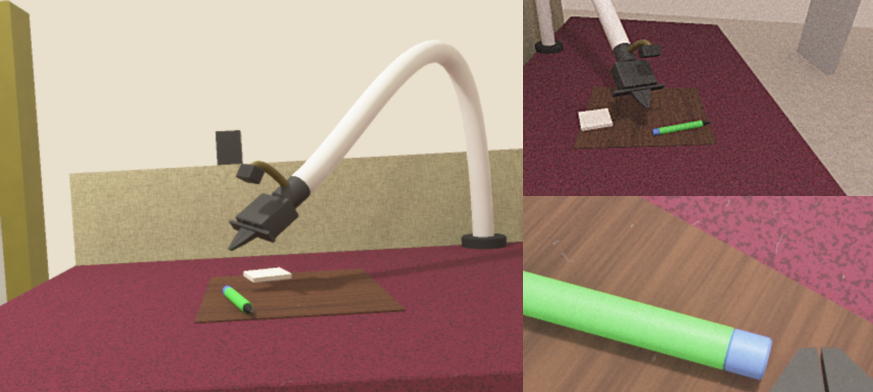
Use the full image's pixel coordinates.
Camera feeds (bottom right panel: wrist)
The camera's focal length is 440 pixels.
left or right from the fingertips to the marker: left
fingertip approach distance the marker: 5cm
